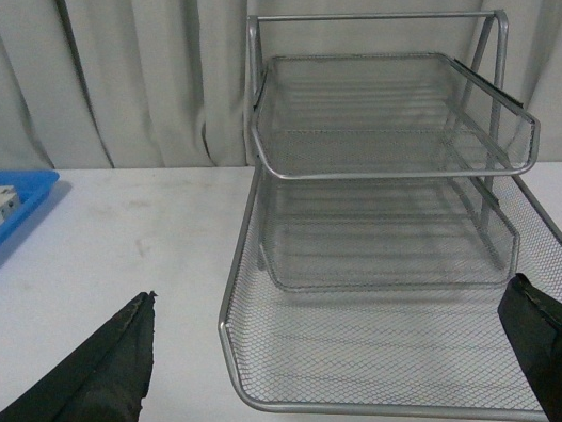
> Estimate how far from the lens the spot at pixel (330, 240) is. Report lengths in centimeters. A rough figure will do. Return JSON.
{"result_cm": 54}
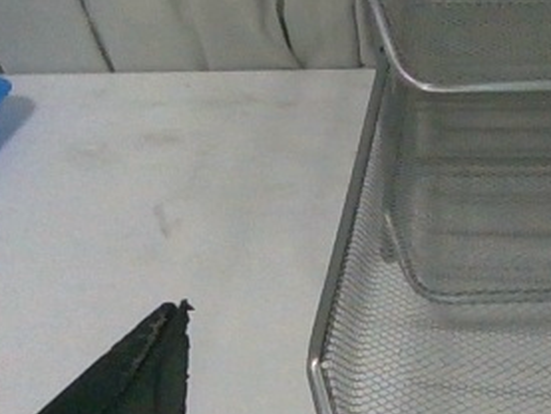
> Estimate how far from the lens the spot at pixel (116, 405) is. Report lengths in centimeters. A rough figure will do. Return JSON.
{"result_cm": 9}
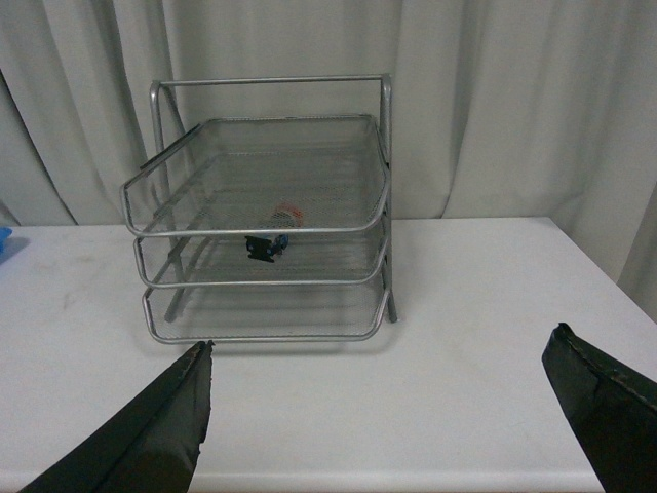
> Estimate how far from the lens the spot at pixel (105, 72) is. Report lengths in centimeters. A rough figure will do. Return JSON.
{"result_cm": 56}
